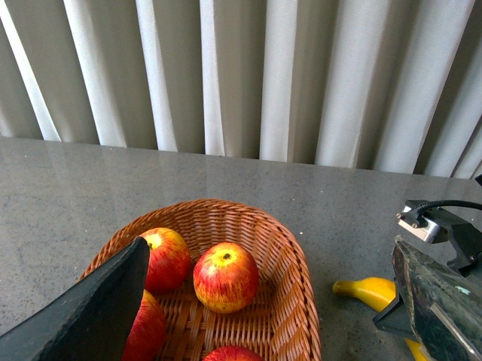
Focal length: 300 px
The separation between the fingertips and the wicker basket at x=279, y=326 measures 0.233 metres.
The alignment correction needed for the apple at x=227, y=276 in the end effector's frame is 0.021 metres to the left and 0.151 metres down.
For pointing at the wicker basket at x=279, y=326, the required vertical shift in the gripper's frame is down.
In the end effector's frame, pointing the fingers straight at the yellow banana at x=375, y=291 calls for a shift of 0.148 metres to the right and 0.211 metres down.
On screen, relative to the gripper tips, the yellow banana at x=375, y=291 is lower.
